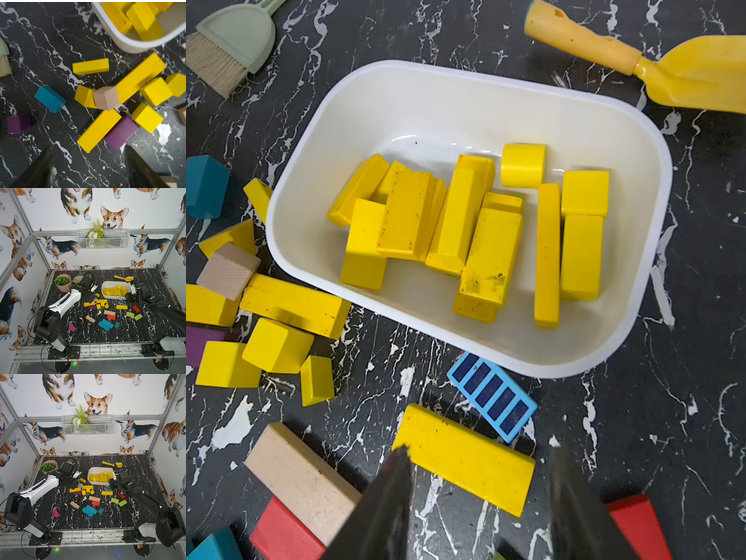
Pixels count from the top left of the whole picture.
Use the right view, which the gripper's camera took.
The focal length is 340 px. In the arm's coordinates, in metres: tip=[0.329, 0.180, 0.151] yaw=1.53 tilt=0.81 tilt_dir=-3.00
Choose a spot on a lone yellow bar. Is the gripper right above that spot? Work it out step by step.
Lone yellow bar: at (471, 468)
Where the gripper would land: (518, 429)
Gap right in the picture ≈ -0.030 m
Gap up in the picture ≈ -0.022 m
Picture right, in the arm's axes = (cos(yaw), sin(yaw)) = (cos(1.53), sin(1.53)) = (0.041, 0.999)
Picture up, in the arm's axes = (-sin(yaw), cos(yaw)) = (-0.999, 0.041)
Move = gap right × picture right + gap up × picture up = -0.030 × (0.041, 0.999) + (-0.022) × (-0.999, 0.041) = (0.021, -0.031) m
New position = tip + move = (0.329, 0.180) + (0.021, -0.031) = (0.350, 0.149) m
Length of the move = √(0.021² + (-0.031)²) = 0.037 m
Lined up (within 0.02 m)? 0.037 ≥ 0.02, so no
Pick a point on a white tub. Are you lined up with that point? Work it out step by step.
White tub: at (410, 89)
Where the gripper would land: (518, 429)
Gap right in the picture ≈ -0.072 m
Gap up in the picture ≈ 0.224 m
Picture right, in the arm's axes = (cos(yaw), sin(yaw)) = (cos(1.53), sin(1.53)) = (0.041, 0.999)
Picture up, in the arm's axes = (-sin(yaw), cos(yaw)) = (-0.999, 0.041)
Move = gap right × picture right + gap up × picture up = -0.072 × (0.041, 0.999) + 0.224 × (-0.999, 0.041) = (-0.227, -0.063) m
New position = tip + move = (0.329, 0.180) + (-0.227, -0.063) = (0.102, 0.117) m
Length of the move = √((-0.227)² + (-0.063)²) = 0.236 m
Lined up (within 0.02 m)? 0.236 ≥ 0.02, so no
